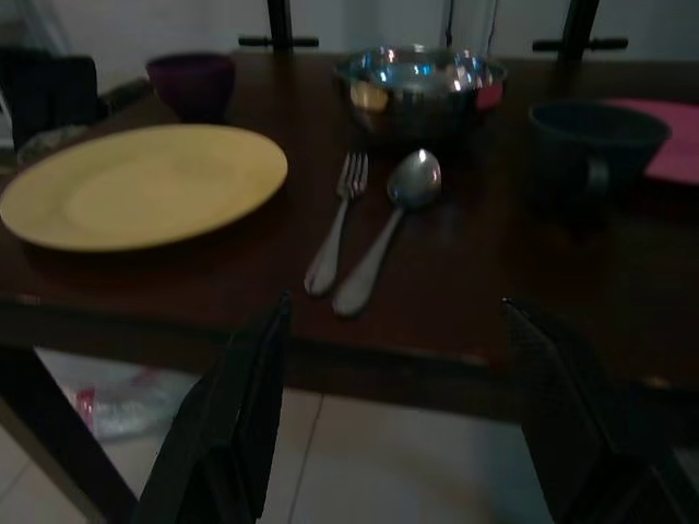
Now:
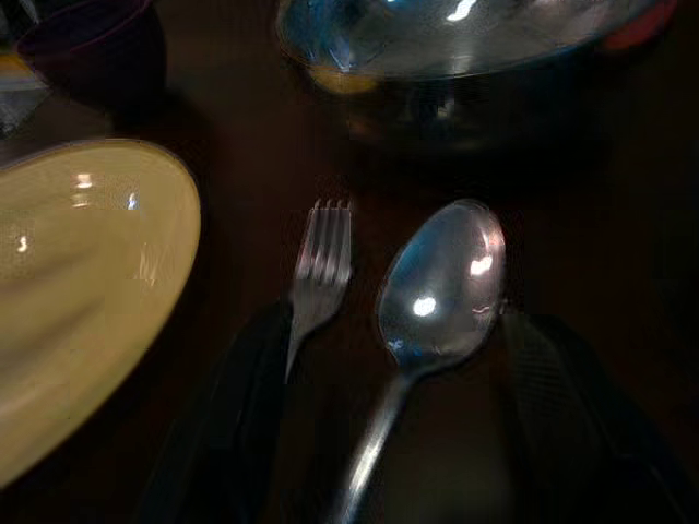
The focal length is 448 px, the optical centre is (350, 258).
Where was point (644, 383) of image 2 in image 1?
[478, 205]
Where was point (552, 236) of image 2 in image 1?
[441, 171]
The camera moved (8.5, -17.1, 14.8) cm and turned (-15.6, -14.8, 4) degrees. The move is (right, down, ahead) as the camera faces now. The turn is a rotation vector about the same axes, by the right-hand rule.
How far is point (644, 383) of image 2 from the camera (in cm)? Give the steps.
Same point in image 1: (478, 205)
Lens distortion: small
Corrected for the turn = (478, 205) rotated by (15.6, 14.8, -4) degrees = (625, 42)
Disparity in y = 42 − 383 = -341 px
Pixels from centre = 42 − 258 = -216 px
Depth = (focal length × move down − pixels from centre × move ahead) ÷ disparity = (448 × (-17.1) − (-216) × 14.8) ÷ (-341) = (-7660.8 − (-3196.8)) ÷ (-341) = -4464 ÷ (-341) = 13.1 cm
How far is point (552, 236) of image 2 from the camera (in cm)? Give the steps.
Same point in image 1: (441, 171)
Lens distortion: small
Corrected for the turn = (441, 171) rotated by (15.6, 14.8, -4) degrees = (577, 5)
Disparity in y = 5 − 236 = -231 px
Pixels from centre = 5 − 258 = -253 px
Depth = (focal length × move down − pixels from centre × move ahead) ÷ disparity = (448 × (-17.1) − (-253) × 14.8) ÷ (-231) = (-7660.8 − (-3744.4)) ÷ (-231) = -3916.4 ÷ (-231) = 17.0 cm
